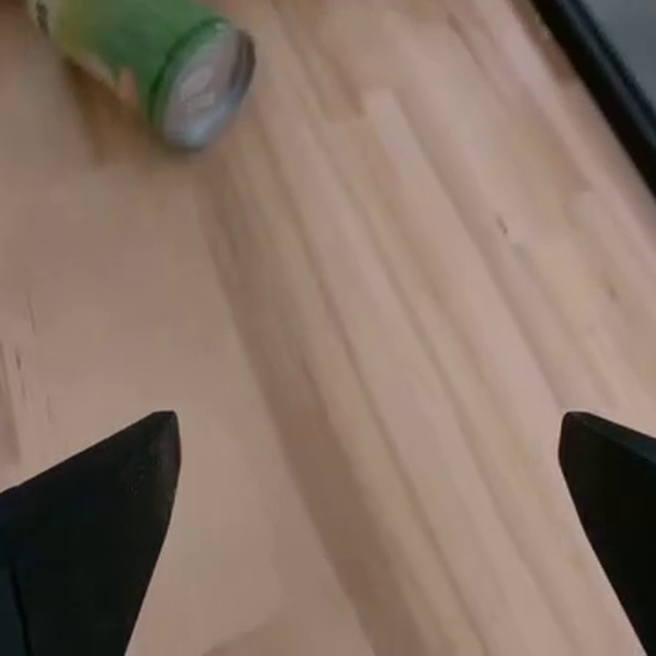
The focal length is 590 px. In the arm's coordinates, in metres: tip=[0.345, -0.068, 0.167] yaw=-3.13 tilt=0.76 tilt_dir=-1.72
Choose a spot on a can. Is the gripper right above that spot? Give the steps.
Can: at (168, 53)
Where the gripper would land: (289, 517)
Gap right in the image ≈ -0.067 m
Gap up in the image ≈ 0.198 m
Image right, in the arm's axes = (cos(yaw), sin(yaw)) = (cos(-3.13), sin(-3.13)) = (-1.000, -0.012)
Image up, in the arm's axes = (-sin(yaw), cos(yaw)) = (0.012, -1.000)
Move = gap right · image right + gap up · image up = -0.067 · (-1.000, -0.012) + 0.198 · (0.012, -1.000) = (0.069, -0.197) m
Target = tip + move = (0.345, -0.068) + (0.069, -0.197) = (0.414, -0.265) m
Length of the move = √(0.069² + (-0.197)²) = 0.209 m
Lined up (within 0.02 m)? 0.209 ≥ 0.02, so no
